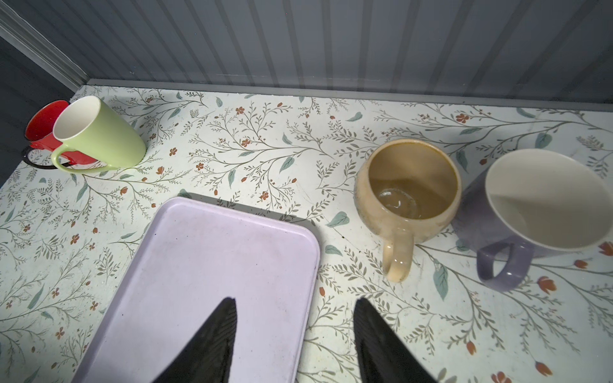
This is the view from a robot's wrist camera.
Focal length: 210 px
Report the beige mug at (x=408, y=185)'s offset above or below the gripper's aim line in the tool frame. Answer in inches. You'd move 1.3 inches down.
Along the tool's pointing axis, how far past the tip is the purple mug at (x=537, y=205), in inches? 5.2 inches in the pointing direction.
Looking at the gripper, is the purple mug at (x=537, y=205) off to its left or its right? The answer is right.
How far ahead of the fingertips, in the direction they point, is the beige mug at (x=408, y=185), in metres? Something like 0.180 metres.
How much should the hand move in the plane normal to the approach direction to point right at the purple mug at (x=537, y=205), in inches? Move 10.3 inches right and 1.2 inches down.
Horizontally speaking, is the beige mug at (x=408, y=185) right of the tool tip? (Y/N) Y.
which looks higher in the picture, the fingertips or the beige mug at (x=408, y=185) The beige mug at (x=408, y=185) is higher in the picture.
